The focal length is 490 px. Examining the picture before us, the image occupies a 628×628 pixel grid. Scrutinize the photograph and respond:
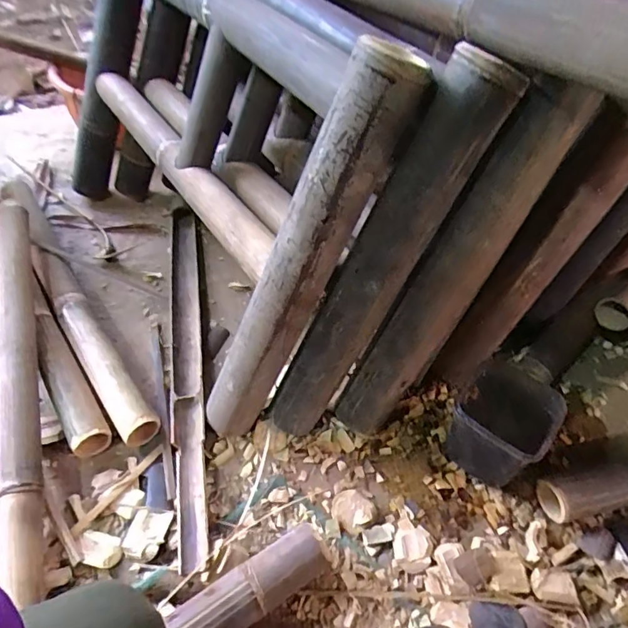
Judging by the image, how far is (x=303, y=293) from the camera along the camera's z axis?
536 mm

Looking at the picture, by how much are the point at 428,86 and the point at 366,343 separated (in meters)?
0.288

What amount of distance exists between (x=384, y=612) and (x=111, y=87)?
2.750 feet

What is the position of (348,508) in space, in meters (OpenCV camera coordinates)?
(0.044, 0.247, 0.624)

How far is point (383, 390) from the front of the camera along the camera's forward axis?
25.09 inches

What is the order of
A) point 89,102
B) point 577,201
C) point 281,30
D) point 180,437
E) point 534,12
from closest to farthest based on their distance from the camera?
point 534,12 → point 281,30 → point 577,201 → point 180,437 → point 89,102

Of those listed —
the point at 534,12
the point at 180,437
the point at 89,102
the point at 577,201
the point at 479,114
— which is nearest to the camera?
the point at 534,12

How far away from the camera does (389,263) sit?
0.531 metres

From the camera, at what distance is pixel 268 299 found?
555 millimetres

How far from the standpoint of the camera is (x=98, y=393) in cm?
67.4

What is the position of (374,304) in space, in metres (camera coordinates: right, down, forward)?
(0.069, -0.011, 0.554)

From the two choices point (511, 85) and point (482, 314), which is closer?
point (511, 85)

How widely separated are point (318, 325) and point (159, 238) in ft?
1.492

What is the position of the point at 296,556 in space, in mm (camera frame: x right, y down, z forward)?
(-19, 264, 537)

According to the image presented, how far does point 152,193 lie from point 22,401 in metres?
0.554

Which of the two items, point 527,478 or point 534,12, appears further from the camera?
point 527,478

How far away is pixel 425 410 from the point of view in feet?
2.371

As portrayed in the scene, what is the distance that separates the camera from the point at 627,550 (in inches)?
23.32

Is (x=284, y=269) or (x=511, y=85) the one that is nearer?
(x=511, y=85)

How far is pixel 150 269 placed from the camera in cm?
89.2

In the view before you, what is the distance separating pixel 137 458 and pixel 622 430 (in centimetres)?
70.0

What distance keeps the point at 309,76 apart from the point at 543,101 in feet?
0.768

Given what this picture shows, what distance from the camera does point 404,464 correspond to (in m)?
0.675
